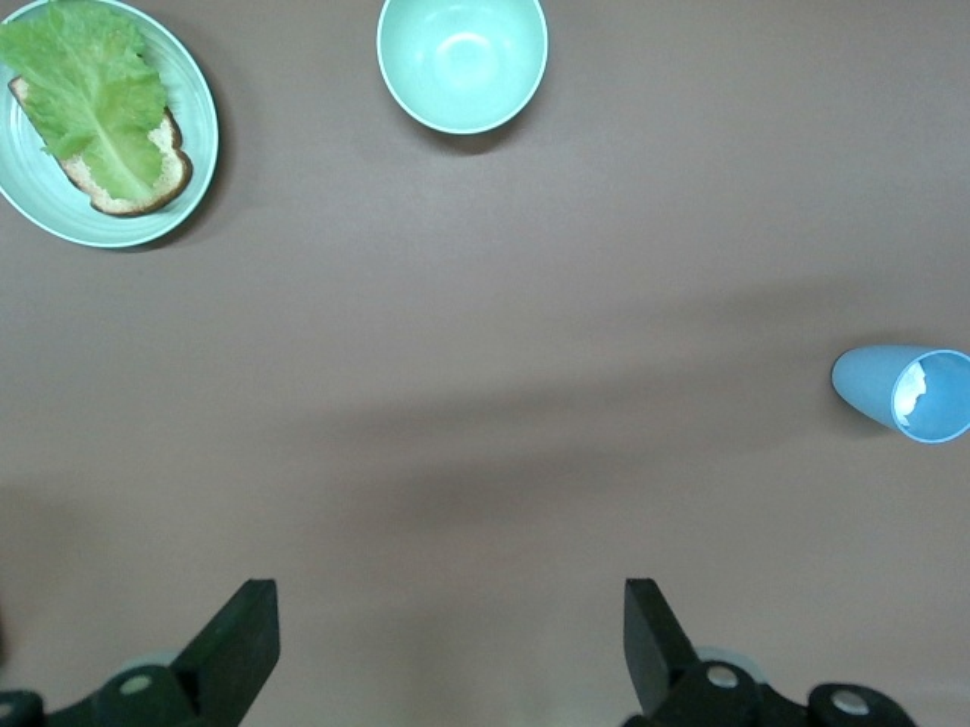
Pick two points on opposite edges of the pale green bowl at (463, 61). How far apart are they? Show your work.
Actual size ≈ 13.3 cm
Opposite edges: (381, 67), (544, 67)
Size in pixels = 544 - 381 = 163 px
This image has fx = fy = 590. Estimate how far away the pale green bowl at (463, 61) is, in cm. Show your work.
Depth = focal length × actual size / size in pixels = 590 × 13.3 / 163 = 48.1 cm
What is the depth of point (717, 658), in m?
0.630
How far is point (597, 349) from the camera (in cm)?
56.6
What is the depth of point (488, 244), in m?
0.543
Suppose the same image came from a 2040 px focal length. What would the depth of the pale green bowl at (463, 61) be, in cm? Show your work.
Depth = focal length × actual size / size in pixels = 2040 × 13.3 / 163 = 166.5 cm
